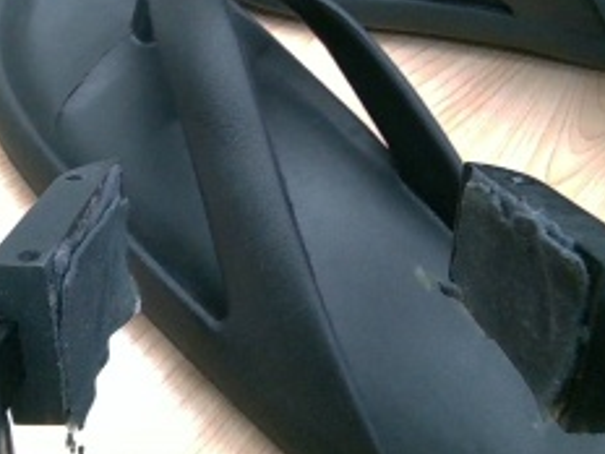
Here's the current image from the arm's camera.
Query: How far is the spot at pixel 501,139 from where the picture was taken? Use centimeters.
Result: 27.7 centimeters
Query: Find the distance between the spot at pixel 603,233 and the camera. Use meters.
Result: 0.084 meters
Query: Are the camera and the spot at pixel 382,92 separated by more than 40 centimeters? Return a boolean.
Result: false
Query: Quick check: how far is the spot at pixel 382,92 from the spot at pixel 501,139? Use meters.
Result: 0.104 meters
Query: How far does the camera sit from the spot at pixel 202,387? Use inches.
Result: 6.9 inches
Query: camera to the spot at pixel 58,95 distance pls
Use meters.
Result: 0.187 meters
